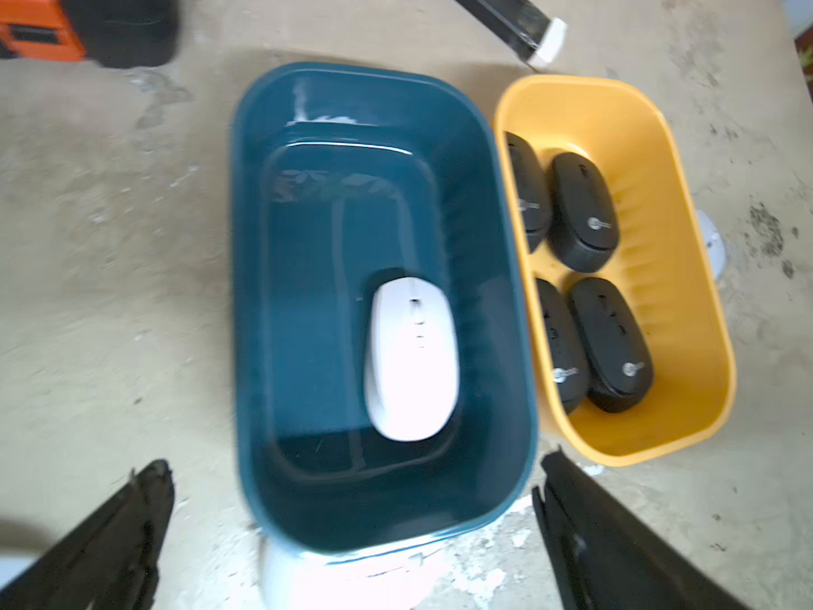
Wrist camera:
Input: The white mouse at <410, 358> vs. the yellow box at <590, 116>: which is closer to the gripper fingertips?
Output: white mouse
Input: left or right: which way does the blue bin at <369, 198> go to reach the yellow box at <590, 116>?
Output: right
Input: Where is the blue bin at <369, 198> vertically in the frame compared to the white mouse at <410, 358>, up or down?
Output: up
